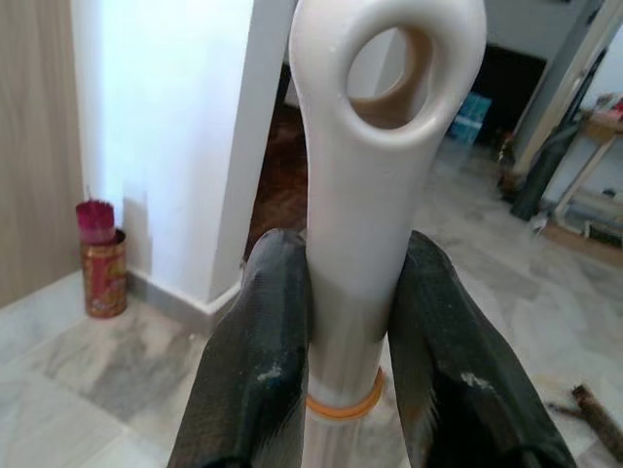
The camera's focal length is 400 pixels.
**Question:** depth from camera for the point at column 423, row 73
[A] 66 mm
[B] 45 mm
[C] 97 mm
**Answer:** A

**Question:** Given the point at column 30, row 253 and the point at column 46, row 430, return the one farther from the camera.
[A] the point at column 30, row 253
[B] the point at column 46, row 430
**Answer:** A

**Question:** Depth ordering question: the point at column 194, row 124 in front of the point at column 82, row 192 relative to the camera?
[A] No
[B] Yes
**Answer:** B

